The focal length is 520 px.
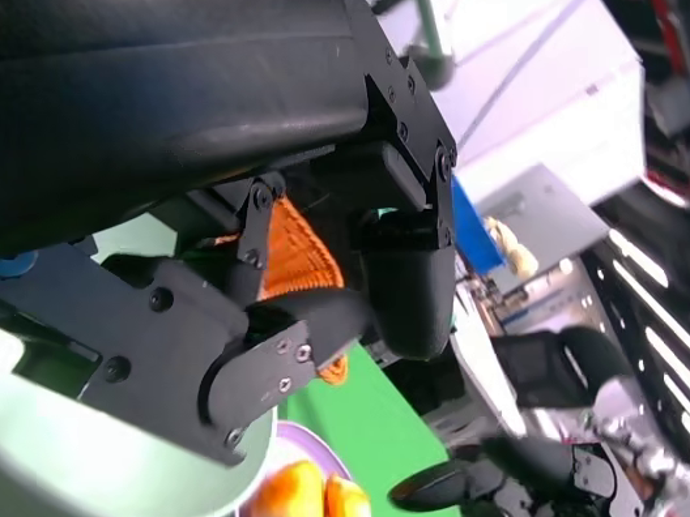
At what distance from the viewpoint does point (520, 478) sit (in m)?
0.196

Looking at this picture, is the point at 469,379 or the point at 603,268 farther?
the point at 603,268

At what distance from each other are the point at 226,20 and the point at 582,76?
1.934m

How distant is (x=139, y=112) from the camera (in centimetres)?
7.1

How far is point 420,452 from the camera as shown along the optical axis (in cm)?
74.2

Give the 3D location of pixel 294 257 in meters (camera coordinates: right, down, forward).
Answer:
(-0.054, 0.000, 0.563)

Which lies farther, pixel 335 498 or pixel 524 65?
pixel 524 65

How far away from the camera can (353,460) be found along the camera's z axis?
554 mm

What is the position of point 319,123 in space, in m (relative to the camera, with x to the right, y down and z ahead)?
(-0.005, -0.025, 0.096)

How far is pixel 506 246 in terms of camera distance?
113.9cm

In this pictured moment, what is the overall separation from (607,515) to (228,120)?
0.224 meters

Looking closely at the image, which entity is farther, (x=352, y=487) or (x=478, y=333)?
(x=478, y=333)

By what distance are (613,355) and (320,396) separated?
5.078ft

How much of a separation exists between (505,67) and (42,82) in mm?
1863

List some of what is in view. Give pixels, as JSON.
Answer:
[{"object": "bowl", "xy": [43, 468]}]

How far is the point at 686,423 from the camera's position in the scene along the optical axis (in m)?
4.540

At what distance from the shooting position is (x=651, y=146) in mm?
4024

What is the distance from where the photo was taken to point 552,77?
1.733m
